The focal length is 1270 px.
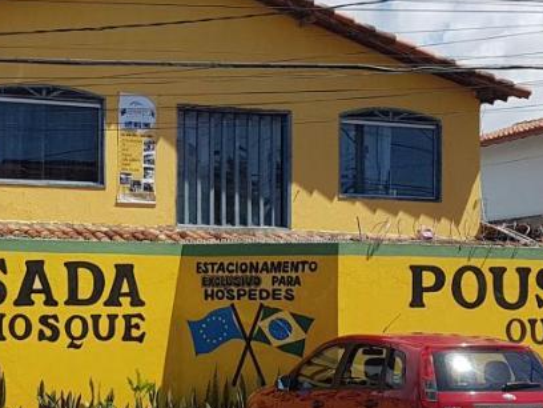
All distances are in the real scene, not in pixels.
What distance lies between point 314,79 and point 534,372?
10.7 m

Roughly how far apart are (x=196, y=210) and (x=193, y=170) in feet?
2.13

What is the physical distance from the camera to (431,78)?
882 inches

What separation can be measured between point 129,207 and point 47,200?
135 cm

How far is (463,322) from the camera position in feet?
53.8

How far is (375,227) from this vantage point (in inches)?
862

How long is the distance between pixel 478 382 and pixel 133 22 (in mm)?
10877

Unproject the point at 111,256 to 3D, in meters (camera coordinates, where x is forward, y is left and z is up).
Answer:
(15.51, 1.97, -0.65)

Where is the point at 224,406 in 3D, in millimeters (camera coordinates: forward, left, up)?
(15363, 576, -2426)

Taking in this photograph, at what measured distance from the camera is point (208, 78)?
2083 cm

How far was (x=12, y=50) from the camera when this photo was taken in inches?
765

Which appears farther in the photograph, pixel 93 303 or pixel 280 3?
pixel 280 3

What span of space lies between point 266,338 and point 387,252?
183cm

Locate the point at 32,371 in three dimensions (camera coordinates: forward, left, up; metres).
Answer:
(15.01, 2.85, -2.00)

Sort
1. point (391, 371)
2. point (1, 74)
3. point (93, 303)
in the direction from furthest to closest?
1. point (1, 74)
2. point (93, 303)
3. point (391, 371)

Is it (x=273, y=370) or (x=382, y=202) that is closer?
(x=273, y=370)

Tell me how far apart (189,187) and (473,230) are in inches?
208

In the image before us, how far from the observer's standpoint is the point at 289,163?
21258 mm

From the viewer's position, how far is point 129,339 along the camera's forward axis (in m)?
15.5

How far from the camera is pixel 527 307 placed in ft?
54.9

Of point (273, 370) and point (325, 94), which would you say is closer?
point (273, 370)

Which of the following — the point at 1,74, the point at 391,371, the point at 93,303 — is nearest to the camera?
the point at 391,371

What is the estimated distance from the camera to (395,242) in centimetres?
1604
